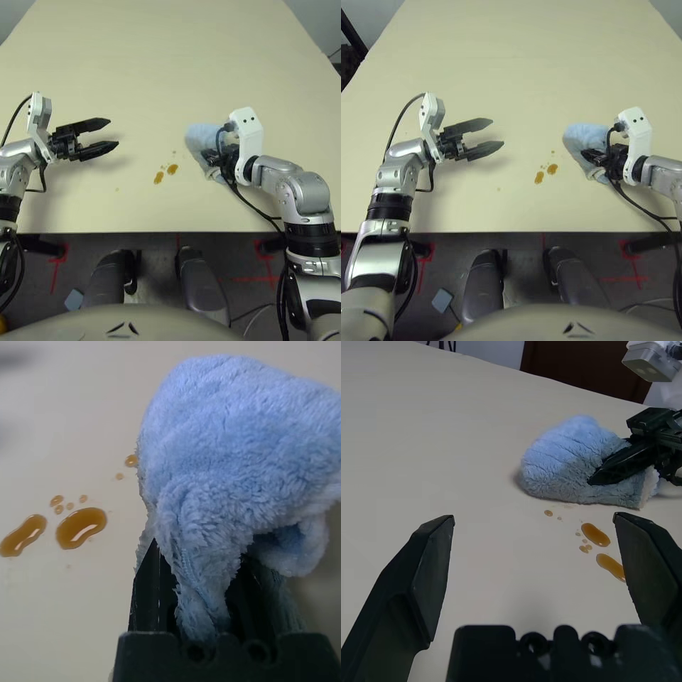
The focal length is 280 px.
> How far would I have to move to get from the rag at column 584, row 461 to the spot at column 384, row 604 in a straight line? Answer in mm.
265 millimetres.
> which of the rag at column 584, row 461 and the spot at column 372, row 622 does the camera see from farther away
The rag at column 584, row 461.
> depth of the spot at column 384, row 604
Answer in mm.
71 millimetres.
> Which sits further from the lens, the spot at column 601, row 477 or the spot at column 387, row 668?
The spot at column 601, row 477.
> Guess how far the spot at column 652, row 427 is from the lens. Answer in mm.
302 millimetres.
